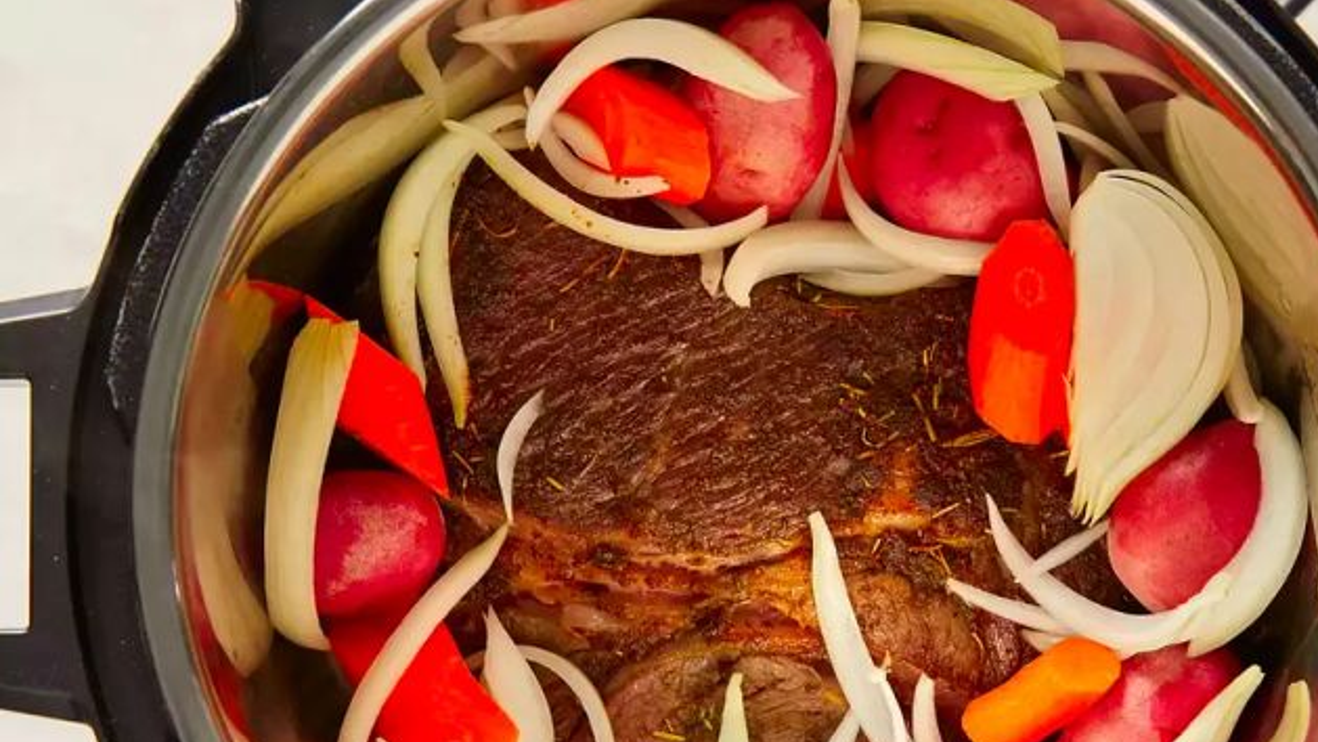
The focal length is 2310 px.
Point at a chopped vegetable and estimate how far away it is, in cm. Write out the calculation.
Location: (1023, 334)
Endpoints: (1017, 443), (1029, 221)
Size in the image = √((1029 − 1017)² + (443 − 221)²) = 222 px
Actual size ≈ 4.3 cm
Distance from the camera = focal length × actual size ÷ size in the image = 2310 × 4.3 ÷ 222 = 44.7 cm
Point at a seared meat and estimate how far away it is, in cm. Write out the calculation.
Location: (728, 489)
Endpoints: (464, 332), (1017, 665)
Size in the image = √((1017 − 464)² + (665 − 332)²) = 646 px
Actual size ≈ 12.7 cm
Distance from the camera = focal length × actual size ÷ size in the image = 2310 × 12.7 ÷ 646 = 45.4 cm
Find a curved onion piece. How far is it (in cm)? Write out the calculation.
Location: (1145, 330)
Endpoints: (1103, 514), (1157, 179)
Size in the image = √((1157 − 1103)² + (514 − 179)²) = 339 px
Actual size ≈ 6.5 cm
Distance from the camera = focal length × actual size ÷ size in the image = 2310 × 6.5 ÷ 339 = 44.3 cm
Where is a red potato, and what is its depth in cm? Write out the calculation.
Location: (767, 128)
Endpoints: (742, 214), (791, 5)
Size in the image = √((791 − 742)² + (214 − 5)²) = 215 px
Actual size ≈ 4.2 cm
Distance from the camera = focal length × actual size ÷ size in the image = 2310 × 4.2 ÷ 215 = 45.1 cm
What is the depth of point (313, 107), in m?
0.393
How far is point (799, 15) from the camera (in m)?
0.442
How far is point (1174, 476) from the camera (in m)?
0.449
